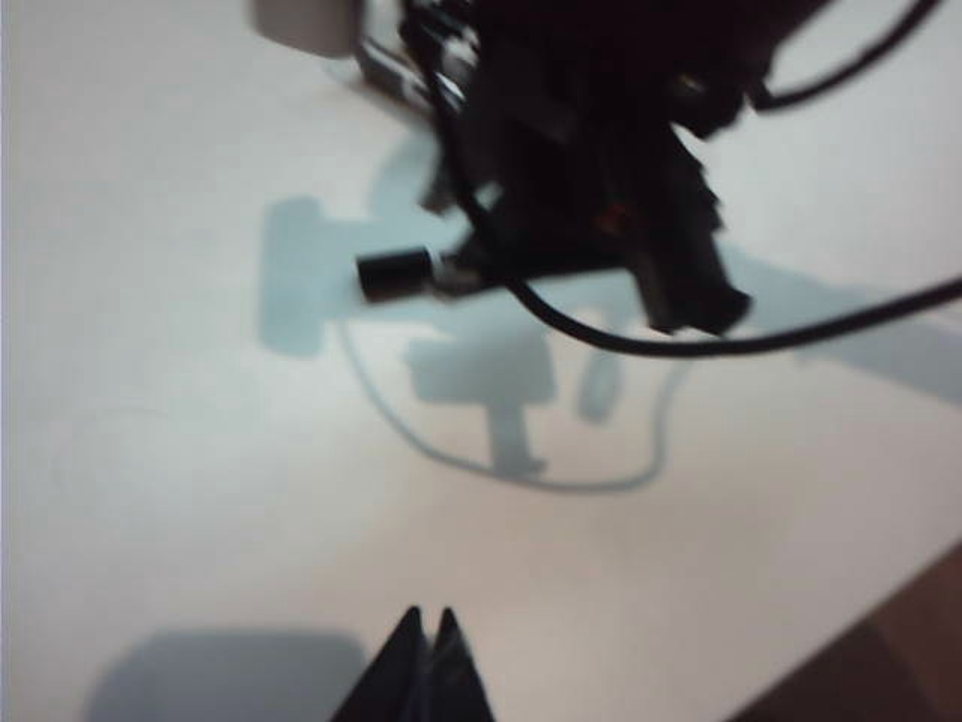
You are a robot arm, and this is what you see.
1. What's the distance between the gripper's fingertips and the lone marker seen at (399, 276) in centimeters?
21.5
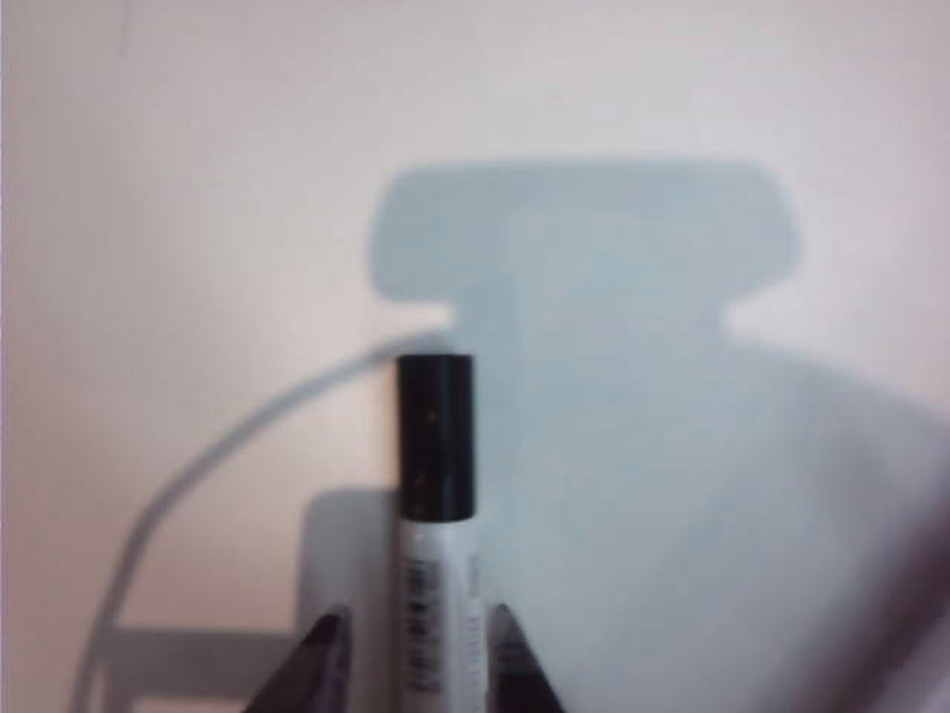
2. What's the distance between the gripper's fingertips and the marker seen at (434, 492) in centimeters?
3.0
